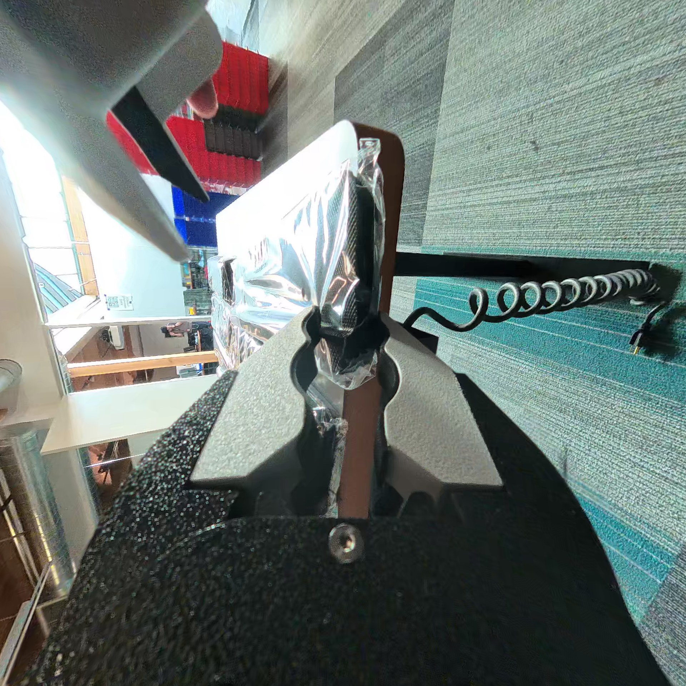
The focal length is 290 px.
[INFO] lens-to-spot at pixel column 459, row 187 distance: 101.4 cm
[INFO] the spot at pixel column 16, row 234 distance to camera: 307.2 cm
[INFO] estimated depth of the spot at pixel column 14, row 369: 327.8 cm
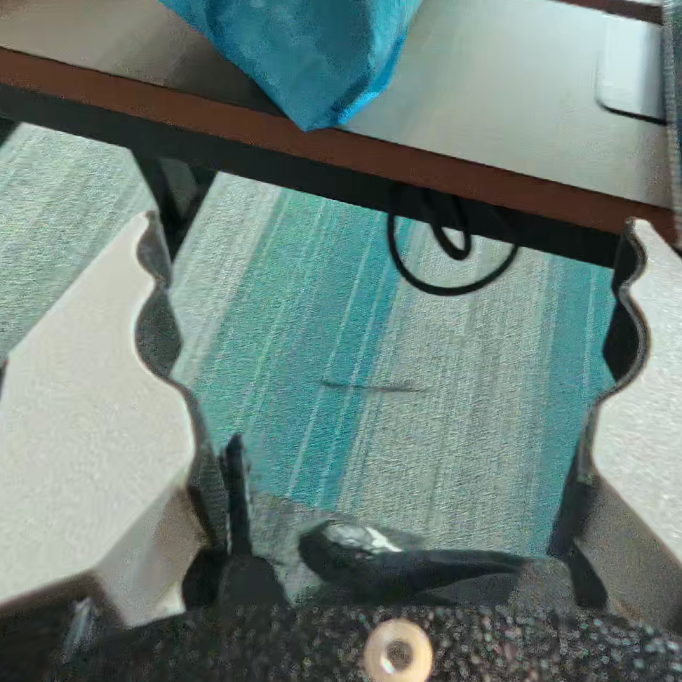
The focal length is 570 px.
[INFO] lens-to-spot at pixel column 467, row 316 distance: 112.1 cm
[INFO] the spot at pixel column 122, row 396 distance to camera: 8.5 cm
[INFO] estimated depth of the spot at pixel column 269, row 274: 116.3 cm
